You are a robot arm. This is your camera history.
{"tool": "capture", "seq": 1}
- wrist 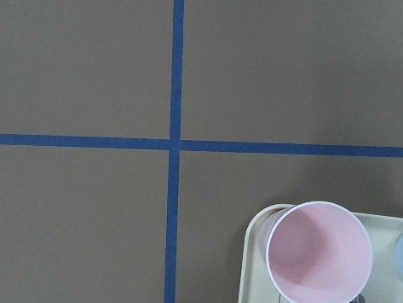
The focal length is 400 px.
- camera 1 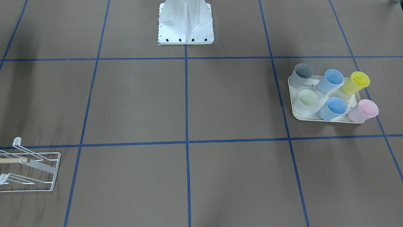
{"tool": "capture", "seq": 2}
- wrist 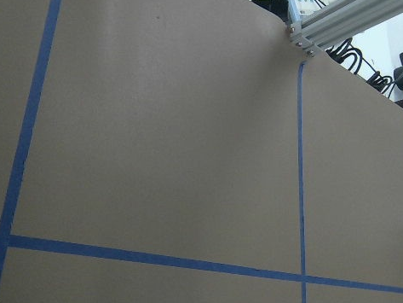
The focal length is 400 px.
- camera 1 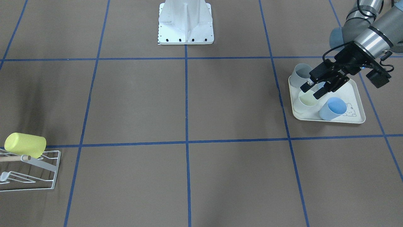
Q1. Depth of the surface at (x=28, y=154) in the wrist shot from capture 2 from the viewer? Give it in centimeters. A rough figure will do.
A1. 35 cm

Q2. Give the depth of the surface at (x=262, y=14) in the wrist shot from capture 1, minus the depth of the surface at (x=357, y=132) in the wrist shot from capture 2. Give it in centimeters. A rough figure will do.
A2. -36 cm

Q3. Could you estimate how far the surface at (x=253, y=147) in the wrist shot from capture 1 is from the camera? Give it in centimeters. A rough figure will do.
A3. 37 cm

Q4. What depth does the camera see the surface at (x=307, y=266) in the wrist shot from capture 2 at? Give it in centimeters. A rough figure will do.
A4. 57 cm

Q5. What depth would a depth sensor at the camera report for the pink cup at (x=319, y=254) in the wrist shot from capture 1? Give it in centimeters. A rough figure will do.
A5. 35 cm

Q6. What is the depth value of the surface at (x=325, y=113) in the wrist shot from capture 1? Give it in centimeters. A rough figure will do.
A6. 38 cm

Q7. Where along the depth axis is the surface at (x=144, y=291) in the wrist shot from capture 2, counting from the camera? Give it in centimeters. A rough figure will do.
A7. 39 cm

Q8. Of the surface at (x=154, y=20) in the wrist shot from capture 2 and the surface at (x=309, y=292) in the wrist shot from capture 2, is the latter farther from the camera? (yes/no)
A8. yes

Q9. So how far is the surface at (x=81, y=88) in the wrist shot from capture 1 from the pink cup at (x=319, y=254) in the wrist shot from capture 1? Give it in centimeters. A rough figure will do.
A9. 26 cm

